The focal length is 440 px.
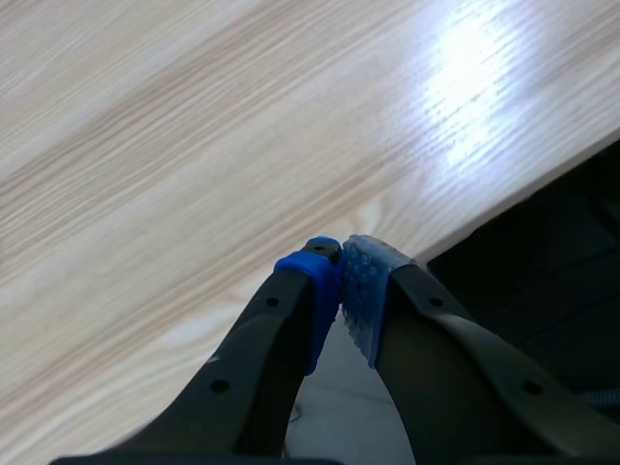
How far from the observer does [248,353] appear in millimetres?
72

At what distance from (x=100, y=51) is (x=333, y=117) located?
0.659ft

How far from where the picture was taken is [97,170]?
11.03 inches

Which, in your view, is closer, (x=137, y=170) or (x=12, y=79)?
(x=137, y=170)

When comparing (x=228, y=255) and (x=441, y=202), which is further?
(x=228, y=255)

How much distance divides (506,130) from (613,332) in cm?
25.2

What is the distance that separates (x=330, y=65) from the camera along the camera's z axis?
0.254m

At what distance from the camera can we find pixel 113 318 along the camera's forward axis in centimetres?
23.7

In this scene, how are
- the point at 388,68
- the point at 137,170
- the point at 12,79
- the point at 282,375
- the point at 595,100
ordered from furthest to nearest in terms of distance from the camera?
the point at 12,79
the point at 137,170
the point at 388,68
the point at 595,100
the point at 282,375

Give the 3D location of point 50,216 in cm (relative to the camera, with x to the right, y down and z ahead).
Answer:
(-16.9, -1.0, 27.8)

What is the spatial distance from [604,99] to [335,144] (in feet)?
0.421

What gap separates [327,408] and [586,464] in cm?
91.1

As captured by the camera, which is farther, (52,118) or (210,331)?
(52,118)

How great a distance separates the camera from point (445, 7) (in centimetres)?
24.4

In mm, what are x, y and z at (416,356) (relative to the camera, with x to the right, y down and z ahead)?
(21, 25, 86)

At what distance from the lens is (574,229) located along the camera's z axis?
395 mm

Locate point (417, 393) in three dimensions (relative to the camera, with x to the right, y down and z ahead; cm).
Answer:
(2.2, 3.2, 8.6)

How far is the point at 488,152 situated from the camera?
20.8 cm

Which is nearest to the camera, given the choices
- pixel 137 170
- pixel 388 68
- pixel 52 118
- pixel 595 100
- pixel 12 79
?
pixel 595 100

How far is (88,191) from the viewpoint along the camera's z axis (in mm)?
276

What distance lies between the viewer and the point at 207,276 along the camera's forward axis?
23.0 centimetres

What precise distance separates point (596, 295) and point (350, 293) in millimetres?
348

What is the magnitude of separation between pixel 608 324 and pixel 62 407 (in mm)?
405
